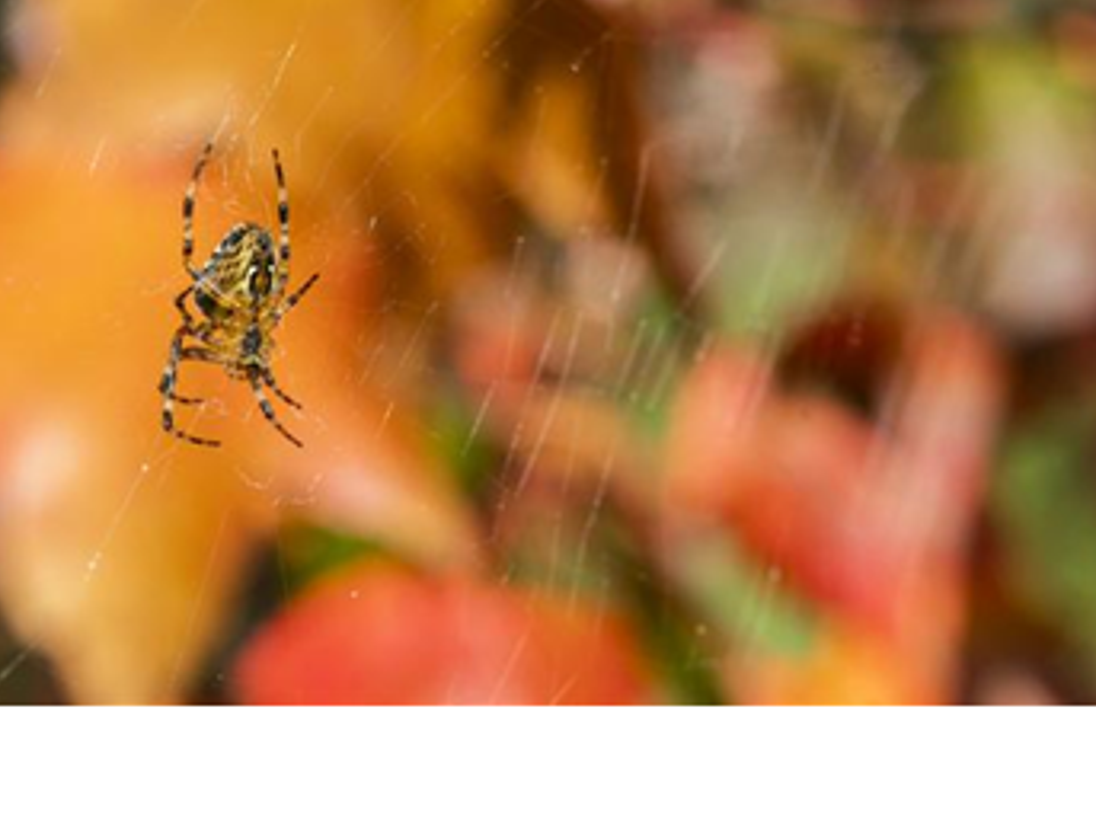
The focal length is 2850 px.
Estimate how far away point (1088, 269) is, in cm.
29.8
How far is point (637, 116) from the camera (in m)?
0.28
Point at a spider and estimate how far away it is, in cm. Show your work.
Position in the image: (234, 308)
Edges: (215, 448), (273, 151)
Apparent span = √((273 - 215)² + (448 - 151)²) = 303 px
Real span ≈ 3.1 cm
Depth = focal length · real span / apparent span = 2850 · 3.1 / 303 = 29.2 cm
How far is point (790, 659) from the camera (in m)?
0.28
